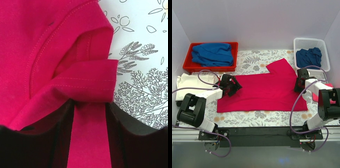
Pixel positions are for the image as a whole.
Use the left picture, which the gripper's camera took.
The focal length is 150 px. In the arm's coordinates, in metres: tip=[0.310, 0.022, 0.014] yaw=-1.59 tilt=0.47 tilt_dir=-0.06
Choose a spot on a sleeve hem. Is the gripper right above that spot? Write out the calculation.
Sleeve hem: at (87, 78)
Where the gripper would land: (89, 100)
Gap right in the image ≈ -0.003 m
Gap up in the image ≈ 0.030 m
Image right, in the arm's axes = (cos(yaw), sin(yaw)) = (cos(-1.59), sin(-1.59)) = (-0.019, -1.000)
Image up, in the arm's axes = (-sin(yaw), cos(yaw)) = (1.000, -0.019)
Move = gap right × image right + gap up × image up = -0.003 × (-0.019, -1.000) + 0.030 × (1.000, -0.019) = (0.030, 0.002) m
Goal = tip + move = (0.310, 0.022) + (0.030, 0.002) = (0.340, 0.024) m
Distance to move = √(0.030² + 0.002²) = 0.030 m
Lined up (within 0.02 m)? 0.030 ≥ 0.02, so no
